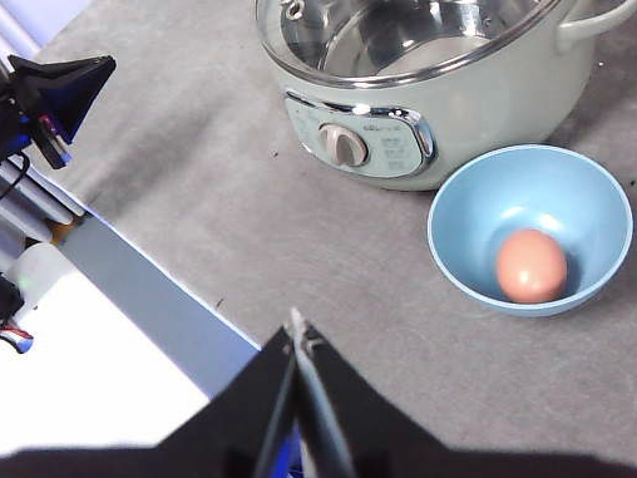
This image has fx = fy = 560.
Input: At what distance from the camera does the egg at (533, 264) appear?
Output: About 36.6 centimetres
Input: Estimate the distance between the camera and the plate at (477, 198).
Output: About 40.7 centimetres
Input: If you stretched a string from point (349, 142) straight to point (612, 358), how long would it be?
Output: About 21.7 centimetres
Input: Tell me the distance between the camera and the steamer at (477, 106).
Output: About 36.6 centimetres
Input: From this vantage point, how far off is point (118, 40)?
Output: About 74.4 centimetres
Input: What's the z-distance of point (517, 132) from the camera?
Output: About 39.9 centimetres
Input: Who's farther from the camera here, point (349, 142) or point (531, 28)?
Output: Point (349, 142)
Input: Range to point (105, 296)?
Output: About 53.4 centimetres
